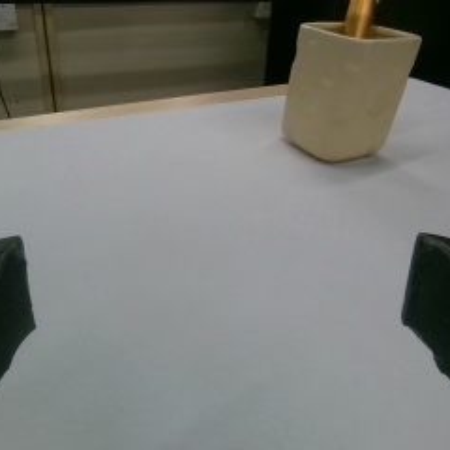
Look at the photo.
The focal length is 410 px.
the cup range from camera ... 33.5 cm
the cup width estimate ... 9.8 cm
